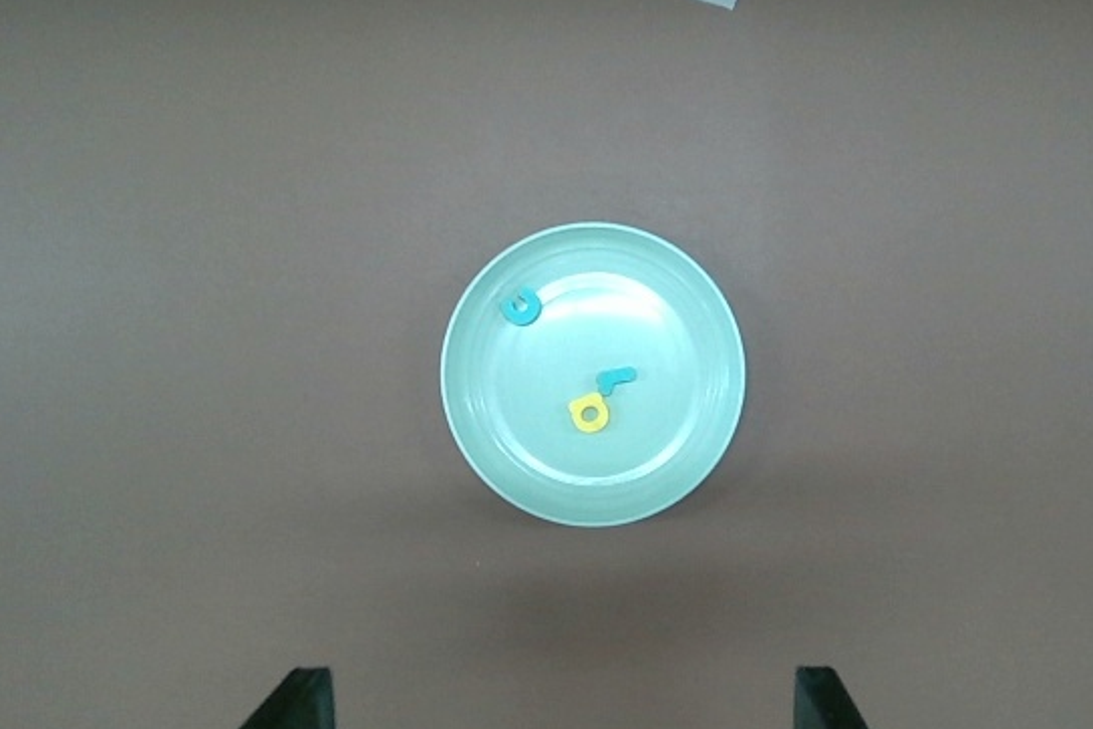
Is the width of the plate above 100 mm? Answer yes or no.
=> yes
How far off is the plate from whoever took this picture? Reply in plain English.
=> Approximately 526 mm.
